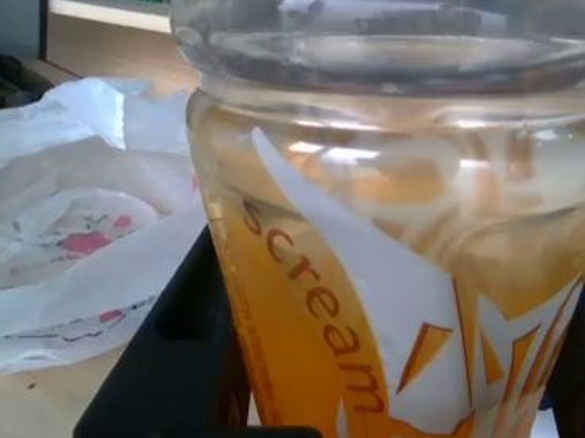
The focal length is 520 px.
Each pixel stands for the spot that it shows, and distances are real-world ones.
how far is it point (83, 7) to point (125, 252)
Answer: Best guess: 516 mm.
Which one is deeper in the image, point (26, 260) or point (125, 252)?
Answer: point (26, 260)
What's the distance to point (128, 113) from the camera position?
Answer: 399 mm, roughly.
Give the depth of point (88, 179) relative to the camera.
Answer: Maybe 478 mm.
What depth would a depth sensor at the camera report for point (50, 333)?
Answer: Looks like 302 mm.
